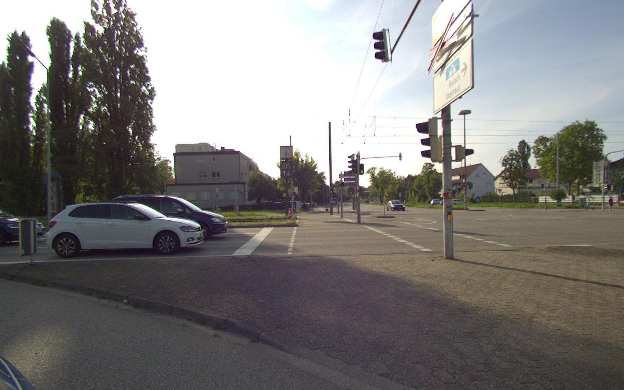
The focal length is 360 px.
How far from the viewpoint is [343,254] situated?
931 centimetres

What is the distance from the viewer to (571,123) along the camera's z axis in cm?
6683

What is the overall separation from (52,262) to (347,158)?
567 inches

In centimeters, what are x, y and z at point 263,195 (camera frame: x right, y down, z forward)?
(-815, 11, 5889)

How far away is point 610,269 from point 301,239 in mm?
8356

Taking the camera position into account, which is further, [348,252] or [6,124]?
[6,124]

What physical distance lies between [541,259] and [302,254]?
541 cm

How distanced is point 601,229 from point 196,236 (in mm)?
15471

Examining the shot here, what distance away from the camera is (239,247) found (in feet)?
35.4

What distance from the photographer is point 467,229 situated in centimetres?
1599

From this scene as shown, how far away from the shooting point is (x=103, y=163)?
42535mm

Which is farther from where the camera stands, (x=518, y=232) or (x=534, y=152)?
(x=534, y=152)

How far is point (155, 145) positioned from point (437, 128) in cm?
5338

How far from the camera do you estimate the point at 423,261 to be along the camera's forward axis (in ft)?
26.2

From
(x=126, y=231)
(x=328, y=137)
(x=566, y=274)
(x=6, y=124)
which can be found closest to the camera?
(x=566, y=274)

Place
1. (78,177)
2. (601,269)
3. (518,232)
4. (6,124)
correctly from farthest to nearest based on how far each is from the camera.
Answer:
(6,124) > (78,177) > (518,232) > (601,269)

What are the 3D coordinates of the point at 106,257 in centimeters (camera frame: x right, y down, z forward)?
(-549, 163, 921)

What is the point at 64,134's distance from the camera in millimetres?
43111

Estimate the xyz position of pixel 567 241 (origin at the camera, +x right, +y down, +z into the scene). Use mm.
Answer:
(7778, 1381, 11195)

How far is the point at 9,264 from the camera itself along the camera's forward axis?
826 cm

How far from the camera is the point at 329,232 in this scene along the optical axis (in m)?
15.6

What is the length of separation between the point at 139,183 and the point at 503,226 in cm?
4349

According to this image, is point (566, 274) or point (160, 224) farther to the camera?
point (160, 224)
